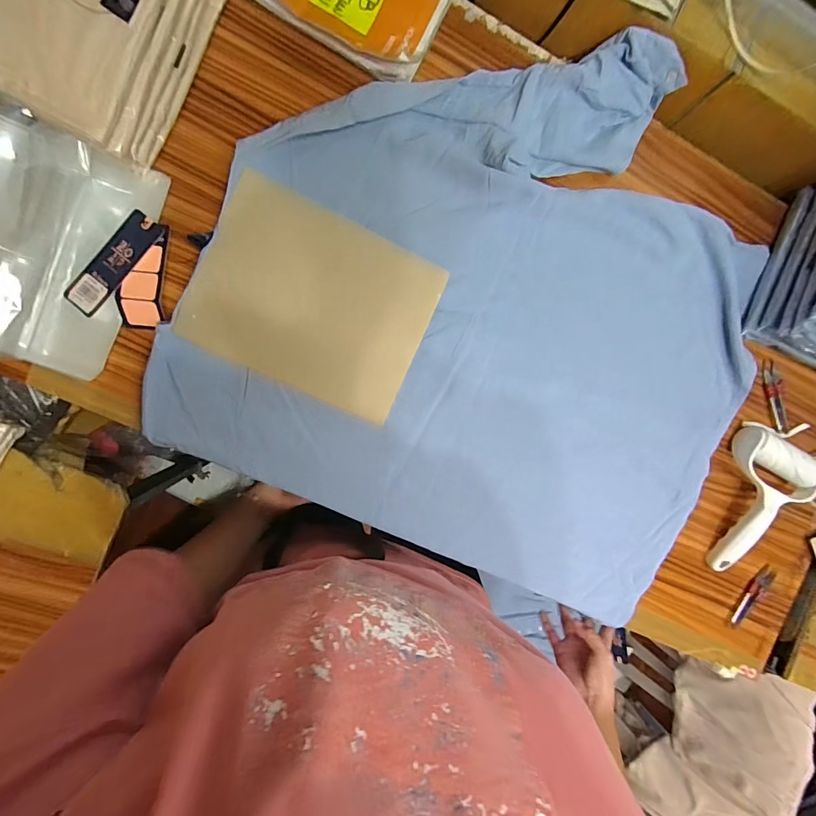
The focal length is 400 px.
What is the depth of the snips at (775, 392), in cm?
54.0
